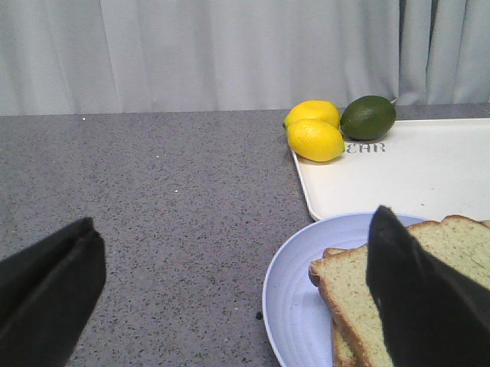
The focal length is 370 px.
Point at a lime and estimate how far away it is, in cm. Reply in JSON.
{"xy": [367, 117], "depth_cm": 55.0}
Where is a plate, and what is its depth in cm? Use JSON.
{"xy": [294, 299], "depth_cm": 31.4}
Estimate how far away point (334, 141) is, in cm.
50.3
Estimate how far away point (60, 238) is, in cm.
8.1
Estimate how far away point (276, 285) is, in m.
0.310
